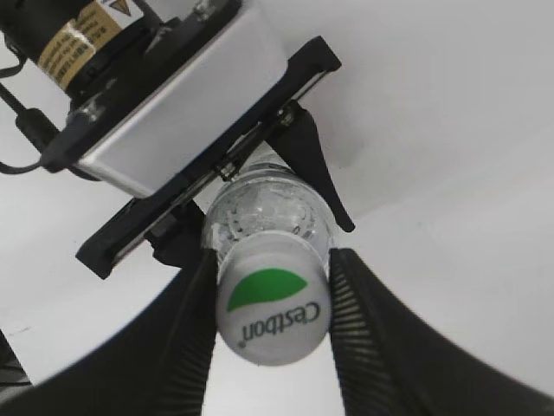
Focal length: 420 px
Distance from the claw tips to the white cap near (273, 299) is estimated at 0.7 in.
